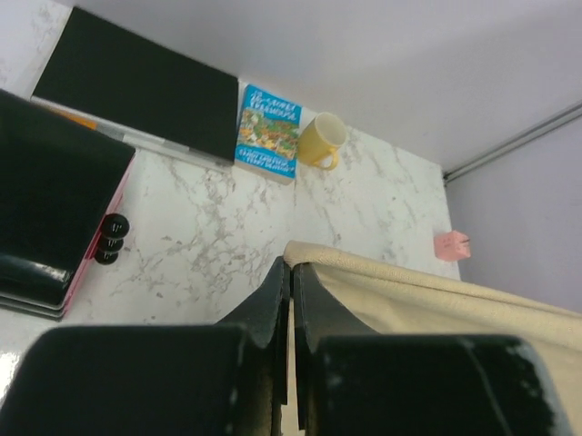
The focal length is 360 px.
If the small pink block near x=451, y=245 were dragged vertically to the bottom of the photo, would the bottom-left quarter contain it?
no
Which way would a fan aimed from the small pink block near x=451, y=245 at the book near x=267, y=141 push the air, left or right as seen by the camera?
left
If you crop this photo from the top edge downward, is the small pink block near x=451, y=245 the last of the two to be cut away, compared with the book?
yes
